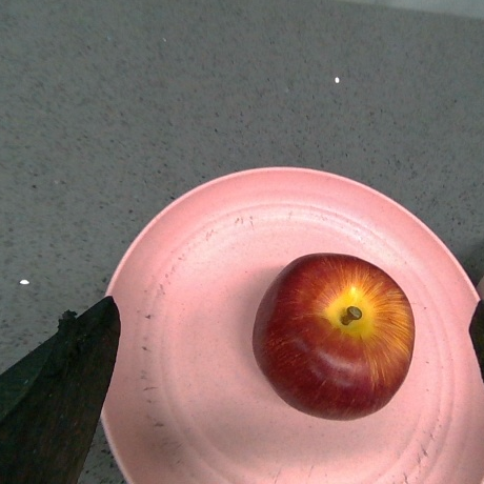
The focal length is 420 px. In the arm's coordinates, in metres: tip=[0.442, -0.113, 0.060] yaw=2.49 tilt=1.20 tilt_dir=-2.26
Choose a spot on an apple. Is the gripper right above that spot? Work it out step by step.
Apple: pixel (333, 331)
Going straight down, the gripper lands at: (233, 449)
Error right in the picture ≈ 0.035 m
Error up in the picture ≈ 0.033 m
Picture right, in the arm's axes = (cos(yaw), sin(yaw)) = (cos(2.49), sin(2.49)) = (-0.795, 0.606)
Picture up, in the arm's axes = (-sin(yaw), cos(yaw)) = (-0.606, -0.795)
Move = error right × picture right + error up × picture up = 0.035 × (-0.795, 0.606) + 0.033 × (-0.606, -0.795) = (-0.048, -0.005) m
Goal = tip + move = (0.442, -0.113) + (-0.048, -0.005) = (0.394, -0.118) m
Length of the move = √((-0.048)² + (-0.005)²) = 0.048 m
Lined up (within 0.02 m)? 0.048 ≥ 0.02, so no
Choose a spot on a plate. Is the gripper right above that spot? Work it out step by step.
Plate: pixel (193, 412)
Going straight down, the gripper lands at: (233, 449)
Error right in the picture ≈ -0.023 m
Error up in the picture ≈ 0.017 m
Picture right, in the arm's axes = (cos(yaw), sin(yaw)) = (cos(2.49), sin(2.49)) = (-0.795, 0.606)
Picture up, in the arm's axes = (-sin(yaw), cos(yaw)) = (-0.606, -0.795)
Move = error right × picture right + error up × picture up = -0.023 × (-0.795, 0.606) + 0.017 × (-0.606, -0.795) = (0.008, -0.027) m
Goal = tip + move = (0.442, -0.113) + (0.008, -0.027) = (0.450, -0.140) m
Length of the move = √(0.008² + (-0.027)²) = 0.028 m
Lined up (within 0.02 m)? 0.028 ≥ 0.02, so no
